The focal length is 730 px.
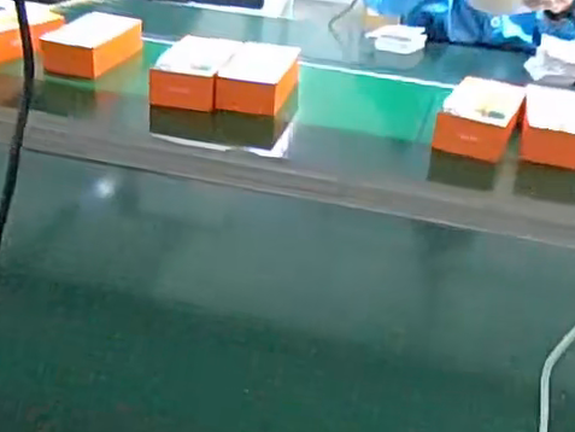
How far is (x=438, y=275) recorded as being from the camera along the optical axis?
1403 millimetres

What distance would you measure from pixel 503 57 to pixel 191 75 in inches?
30.32

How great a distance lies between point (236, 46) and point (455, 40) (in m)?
0.549

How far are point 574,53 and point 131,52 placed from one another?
82.3cm

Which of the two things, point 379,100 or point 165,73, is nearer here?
point 165,73

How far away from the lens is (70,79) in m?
1.191

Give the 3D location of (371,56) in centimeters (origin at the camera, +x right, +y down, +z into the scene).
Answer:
(17.0, -32.0, 145.4)

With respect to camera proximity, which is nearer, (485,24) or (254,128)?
(254,128)

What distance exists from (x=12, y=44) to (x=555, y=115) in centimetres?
86.8

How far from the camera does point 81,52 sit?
1179 millimetres

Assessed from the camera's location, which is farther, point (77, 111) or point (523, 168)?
point (77, 111)

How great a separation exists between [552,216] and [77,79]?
2.517ft

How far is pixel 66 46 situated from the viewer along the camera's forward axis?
1.179 meters

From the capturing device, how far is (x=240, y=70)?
113.6 cm

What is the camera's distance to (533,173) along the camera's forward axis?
41.53 inches

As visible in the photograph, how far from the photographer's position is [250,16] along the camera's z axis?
228.9 centimetres

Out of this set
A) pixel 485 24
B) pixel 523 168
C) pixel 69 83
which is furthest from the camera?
pixel 485 24

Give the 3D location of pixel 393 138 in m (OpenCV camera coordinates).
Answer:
(0.233, -0.171, 1.584)

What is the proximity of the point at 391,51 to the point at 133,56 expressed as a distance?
1.671 feet

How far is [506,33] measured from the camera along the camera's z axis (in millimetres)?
1544

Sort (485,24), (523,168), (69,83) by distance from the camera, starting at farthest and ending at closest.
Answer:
(485,24) → (69,83) → (523,168)

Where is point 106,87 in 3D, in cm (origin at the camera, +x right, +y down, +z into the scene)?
(-29.4, -21.2, 122.0)

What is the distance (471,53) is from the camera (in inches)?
60.81
